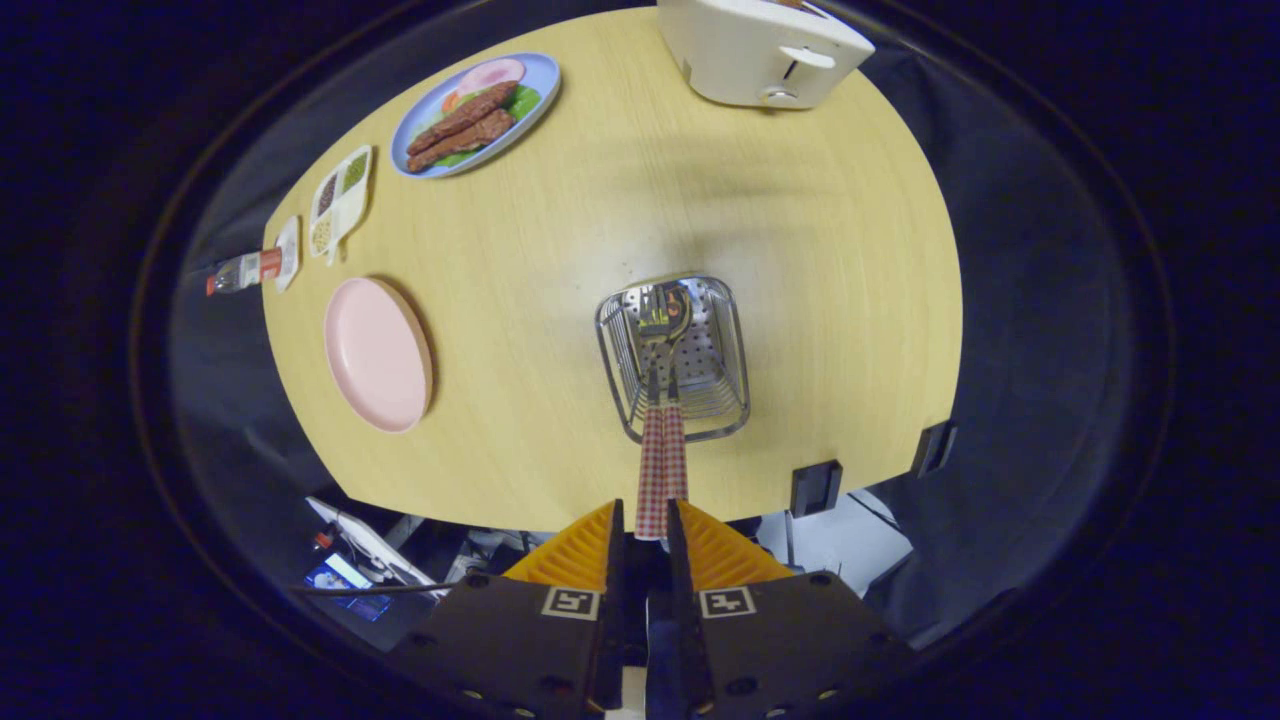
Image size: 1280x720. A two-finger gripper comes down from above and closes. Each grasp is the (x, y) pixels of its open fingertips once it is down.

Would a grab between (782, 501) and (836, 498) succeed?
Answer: Yes

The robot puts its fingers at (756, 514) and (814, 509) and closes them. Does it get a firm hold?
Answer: No

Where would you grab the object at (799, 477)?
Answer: [[783, 495], [843, 479]]

